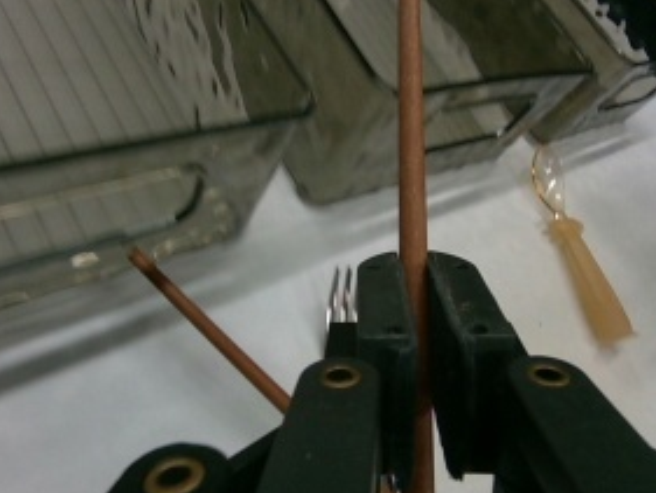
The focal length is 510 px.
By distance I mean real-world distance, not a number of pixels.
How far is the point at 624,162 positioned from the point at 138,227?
369mm

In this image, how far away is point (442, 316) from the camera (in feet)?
0.262

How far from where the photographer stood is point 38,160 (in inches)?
4.49

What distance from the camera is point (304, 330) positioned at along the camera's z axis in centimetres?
20.4

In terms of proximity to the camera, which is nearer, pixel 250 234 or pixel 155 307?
pixel 155 307

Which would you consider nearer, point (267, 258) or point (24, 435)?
point (24, 435)

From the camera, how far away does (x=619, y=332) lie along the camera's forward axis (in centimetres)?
25.7

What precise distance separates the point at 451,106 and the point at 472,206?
8.9cm

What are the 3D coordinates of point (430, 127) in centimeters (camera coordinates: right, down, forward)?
(4.5, -5.1, 21.7)

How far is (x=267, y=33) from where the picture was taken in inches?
6.46

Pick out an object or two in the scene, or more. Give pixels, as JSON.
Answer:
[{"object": "chopstick", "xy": [412, 155]}]

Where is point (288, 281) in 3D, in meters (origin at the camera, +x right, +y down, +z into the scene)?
(-0.016, 0.015, 0.212)

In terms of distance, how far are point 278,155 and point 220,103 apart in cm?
4.9

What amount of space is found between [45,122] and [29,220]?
91 millimetres

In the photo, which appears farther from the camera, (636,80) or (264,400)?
(636,80)

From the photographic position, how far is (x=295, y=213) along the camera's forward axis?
231 millimetres

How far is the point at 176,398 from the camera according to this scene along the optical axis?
0.174m

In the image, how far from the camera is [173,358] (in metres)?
0.180
